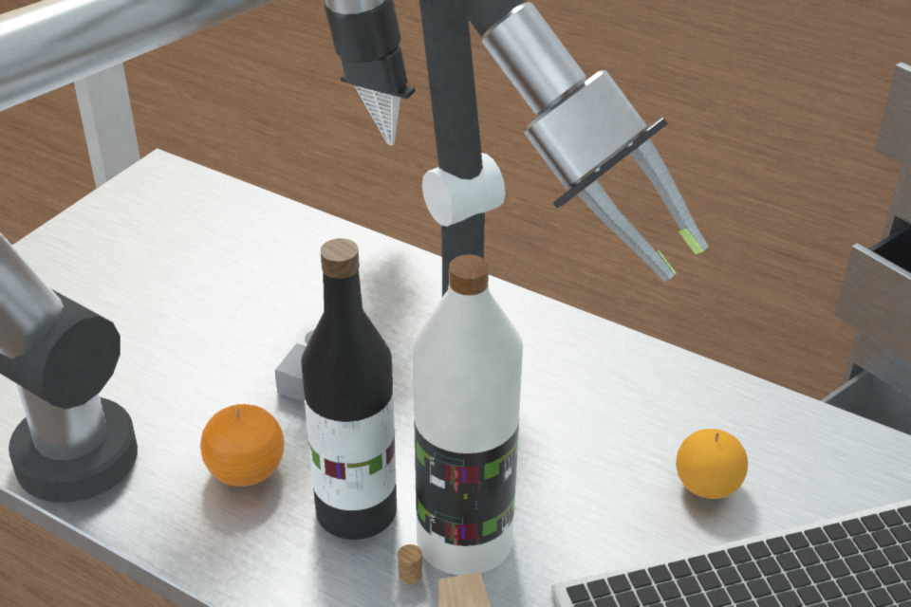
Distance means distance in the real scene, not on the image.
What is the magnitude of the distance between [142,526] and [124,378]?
20.7 cm

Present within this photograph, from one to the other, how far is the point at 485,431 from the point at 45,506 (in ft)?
1.471

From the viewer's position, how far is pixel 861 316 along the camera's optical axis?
1.985 m

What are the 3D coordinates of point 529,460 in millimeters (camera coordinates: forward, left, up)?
(1220, -71, -152)

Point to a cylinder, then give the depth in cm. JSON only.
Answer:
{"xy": [410, 563], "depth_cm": 108.6}

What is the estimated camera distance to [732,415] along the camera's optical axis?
1.269 m

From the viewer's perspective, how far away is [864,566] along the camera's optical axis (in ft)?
3.611

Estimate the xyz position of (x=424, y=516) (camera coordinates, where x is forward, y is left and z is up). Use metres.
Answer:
(1.089, 0.027, -0.184)

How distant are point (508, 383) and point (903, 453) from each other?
0.475 metres

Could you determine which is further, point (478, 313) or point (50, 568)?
point (50, 568)

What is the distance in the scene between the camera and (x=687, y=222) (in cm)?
95.6

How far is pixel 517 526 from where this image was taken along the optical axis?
3.790ft

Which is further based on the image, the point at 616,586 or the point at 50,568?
the point at 50,568

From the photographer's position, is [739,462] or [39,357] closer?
[39,357]

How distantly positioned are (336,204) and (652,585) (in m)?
1.865

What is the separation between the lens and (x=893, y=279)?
190.4cm

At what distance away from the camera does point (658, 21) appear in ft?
11.621

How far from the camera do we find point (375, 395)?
3.414ft
